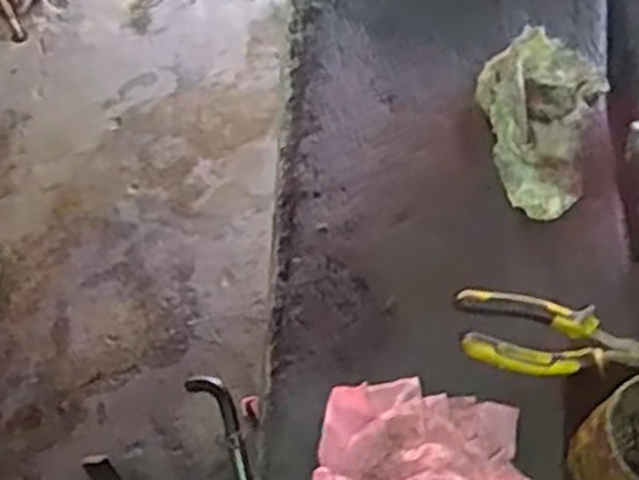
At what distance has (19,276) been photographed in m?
1.60

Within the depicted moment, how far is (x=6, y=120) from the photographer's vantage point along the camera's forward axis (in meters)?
1.76

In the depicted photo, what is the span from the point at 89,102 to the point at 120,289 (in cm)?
43.1

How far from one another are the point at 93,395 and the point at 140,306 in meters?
0.18

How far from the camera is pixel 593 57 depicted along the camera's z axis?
757 mm

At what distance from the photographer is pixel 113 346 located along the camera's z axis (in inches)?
60.37

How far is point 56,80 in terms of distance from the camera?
1800 mm

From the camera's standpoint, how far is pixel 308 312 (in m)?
0.65

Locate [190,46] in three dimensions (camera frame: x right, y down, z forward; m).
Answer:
(-0.275, -0.414, 1.867)

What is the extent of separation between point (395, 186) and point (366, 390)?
0.18 meters

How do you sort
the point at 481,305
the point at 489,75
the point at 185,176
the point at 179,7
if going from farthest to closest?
the point at 179,7 > the point at 185,176 > the point at 489,75 > the point at 481,305

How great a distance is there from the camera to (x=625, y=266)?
0.67 m

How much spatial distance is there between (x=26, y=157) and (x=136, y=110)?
0.24 meters

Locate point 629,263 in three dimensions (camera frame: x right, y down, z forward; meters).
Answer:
(0.249, 0.019, 0.673)

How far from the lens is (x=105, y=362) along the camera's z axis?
152.5cm

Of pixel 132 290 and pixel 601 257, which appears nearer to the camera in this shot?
pixel 601 257

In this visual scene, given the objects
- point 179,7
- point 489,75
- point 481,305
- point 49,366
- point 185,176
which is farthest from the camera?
point 179,7

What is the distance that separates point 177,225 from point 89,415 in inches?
15.46

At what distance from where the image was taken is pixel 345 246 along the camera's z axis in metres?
0.68

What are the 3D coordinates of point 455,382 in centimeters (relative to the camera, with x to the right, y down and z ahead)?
(10.4, 10.9, 64.1)

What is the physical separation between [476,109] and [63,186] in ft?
3.75

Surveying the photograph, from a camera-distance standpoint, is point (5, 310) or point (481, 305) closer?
point (481, 305)
